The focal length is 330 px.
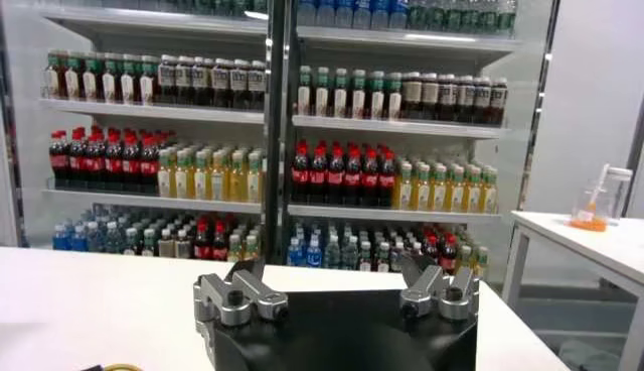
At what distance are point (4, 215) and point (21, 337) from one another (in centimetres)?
199.4

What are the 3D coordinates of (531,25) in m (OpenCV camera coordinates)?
(0.784, -0.622, 1.258)

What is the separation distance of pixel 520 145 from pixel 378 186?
567mm

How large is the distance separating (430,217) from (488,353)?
941mm

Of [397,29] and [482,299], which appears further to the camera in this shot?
[397,29]

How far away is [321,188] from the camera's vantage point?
1.38 metres

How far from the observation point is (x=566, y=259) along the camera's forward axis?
2122 mm

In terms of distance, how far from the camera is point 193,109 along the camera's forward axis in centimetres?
129.6

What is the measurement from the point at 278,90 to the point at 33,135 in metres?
1.00

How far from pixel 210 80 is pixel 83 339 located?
1.12m

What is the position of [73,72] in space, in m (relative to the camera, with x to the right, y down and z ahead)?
(-0.993, -0.462, 1.304)

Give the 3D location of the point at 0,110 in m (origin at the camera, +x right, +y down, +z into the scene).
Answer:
(-1.165, -0.283, 1.189)

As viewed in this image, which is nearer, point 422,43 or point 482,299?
point 482,299

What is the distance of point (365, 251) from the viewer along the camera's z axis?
1391mm

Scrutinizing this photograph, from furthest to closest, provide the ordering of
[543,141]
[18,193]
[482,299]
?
[543,141] → [18,193] → [482,299]

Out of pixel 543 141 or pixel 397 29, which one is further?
pixel 543 141

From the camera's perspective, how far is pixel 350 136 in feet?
5.31

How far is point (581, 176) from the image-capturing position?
1981mm

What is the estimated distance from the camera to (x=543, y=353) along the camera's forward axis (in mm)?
453

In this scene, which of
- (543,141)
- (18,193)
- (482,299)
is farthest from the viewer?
(543,141)

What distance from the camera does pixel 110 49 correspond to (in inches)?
62.12

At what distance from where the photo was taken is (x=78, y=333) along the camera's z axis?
0.43m

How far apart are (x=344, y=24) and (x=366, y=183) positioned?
25.39 inches
